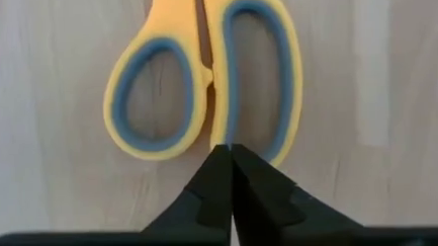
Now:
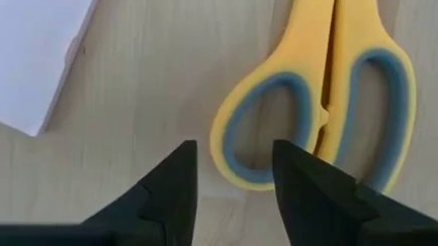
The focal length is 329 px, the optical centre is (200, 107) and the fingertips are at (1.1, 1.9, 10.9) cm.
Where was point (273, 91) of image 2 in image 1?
[158, 58]
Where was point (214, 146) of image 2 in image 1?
[110, 126]
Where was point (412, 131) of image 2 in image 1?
[300, 71]
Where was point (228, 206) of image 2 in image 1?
[141, 181]
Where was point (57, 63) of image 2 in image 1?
out of view
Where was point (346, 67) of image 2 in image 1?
[216, 21]
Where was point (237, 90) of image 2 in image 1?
[118, 65]
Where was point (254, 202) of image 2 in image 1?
[165, 173]
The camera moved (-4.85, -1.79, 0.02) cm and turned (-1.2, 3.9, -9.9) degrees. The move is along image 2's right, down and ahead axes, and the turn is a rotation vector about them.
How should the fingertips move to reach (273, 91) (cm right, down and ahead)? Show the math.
In image 1: (158, 58)
Lens distortion: small
With the camera's turn undone = (158, 58) rotated by (1.2, -3.9, 9.9) degrees = (145, 42)
Disparity in x = 145 - 273 = -128 px
Pixels from centre = 145 - 200 = -55 px
Depth = (focal length × move right - pixels from centre × move ahead) / disparity = (329 × (-4.85) - (-55) × 0.02) / (-128) = (-1595.65 - (-1.1)) / (-128) = -1594.55 / (-128) = 12.5 cm
Right of the camera = (x - centre x) × depth / focal length = (273 - 200) × 12.5 / 329 = 2.8 cm
Down from the camera = (y - centre y) × depth / focal length = (91 - 107) × 12.5 / 329 = -0.6 cm
From the fingertips = (right, down, depth) - fingertips = (2.8, -0.6, 12.5) - (1.1, 1.9, 10.9) = (1.7, -2.5, 1.6) cm
Between the fingers? no
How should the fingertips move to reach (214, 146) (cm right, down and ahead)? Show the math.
In image 1: (110, 126)
Lens distortion: small
With the camera's turn undone = (110, 126) rotated by (1.2, -3.9, 9.9) degrees = (84, 101)
Disparity in x = 84 - 214 = -130 px
Pixels from centre = 84 - 200 = -116 px
Depth = (focal length × move right - pixels from centre × move ahead) / disparity = (329 × (-4.85) - (-116) × 0.02) / (-130) = (-1595.65 - (-2.32)) / (-130) = -1593.33 / (-130) = 12.3 cm
Right of the camera = (x - centre x) × depth / focal length = (214 - 200) × 12.3 / 329 = 0.5 cm
Down from the camera = (y - centre y) × depth / focal length = (146 - 107) × 12.3 / 329 = 1.5 cm
From the fingertips = (right, down, depth) - fingertips = (0.5, 1.5, 12.3) - (1.1, 1.9, 10.9) = (-0.6, -0.4, 1.4) cm
Between the fingers? maybe
